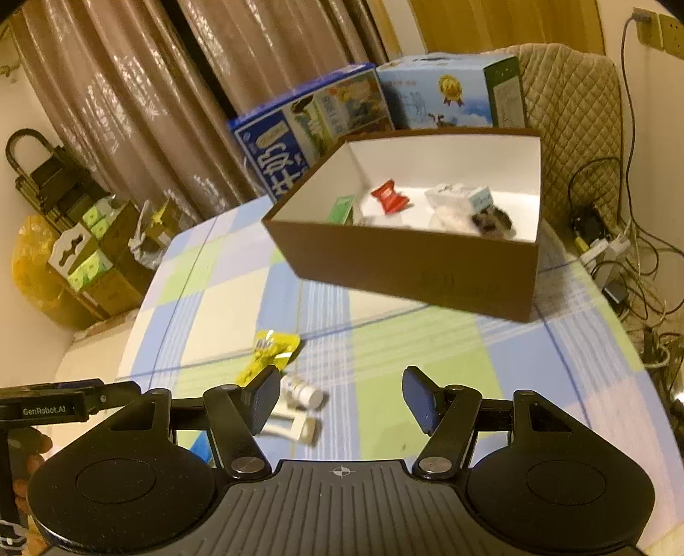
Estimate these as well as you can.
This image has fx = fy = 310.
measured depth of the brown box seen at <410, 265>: 0.335 m
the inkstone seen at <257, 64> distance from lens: can't see any inkstone
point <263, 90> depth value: 1.291 m
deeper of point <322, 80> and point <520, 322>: point <322, 80>
